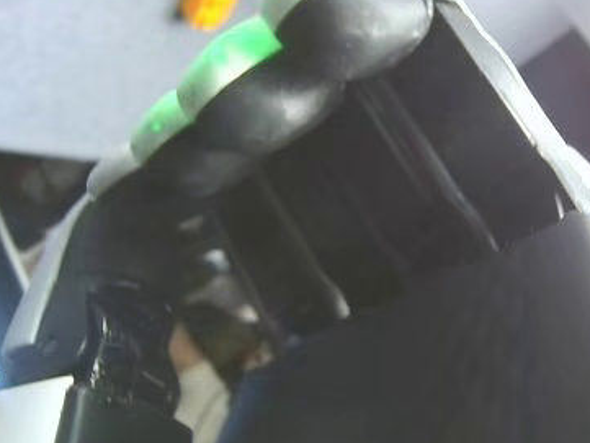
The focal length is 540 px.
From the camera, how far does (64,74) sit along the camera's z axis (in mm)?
362

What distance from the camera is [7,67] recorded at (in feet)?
1.093

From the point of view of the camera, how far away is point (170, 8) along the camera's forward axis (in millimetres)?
350

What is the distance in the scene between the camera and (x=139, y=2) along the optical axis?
33.4 cm

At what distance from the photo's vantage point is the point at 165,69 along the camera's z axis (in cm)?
40.3

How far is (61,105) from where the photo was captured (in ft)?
1.271

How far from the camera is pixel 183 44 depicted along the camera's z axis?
0.390 meters

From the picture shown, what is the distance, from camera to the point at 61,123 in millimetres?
406
